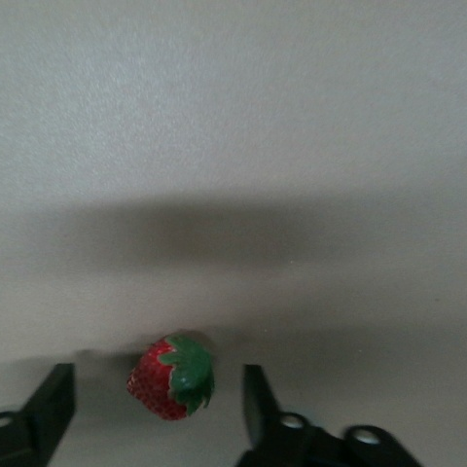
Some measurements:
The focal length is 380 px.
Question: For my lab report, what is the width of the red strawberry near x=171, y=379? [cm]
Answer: Around 3.3 centimeters across.

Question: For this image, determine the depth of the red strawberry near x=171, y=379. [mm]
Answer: It's about 148 millimeters away.

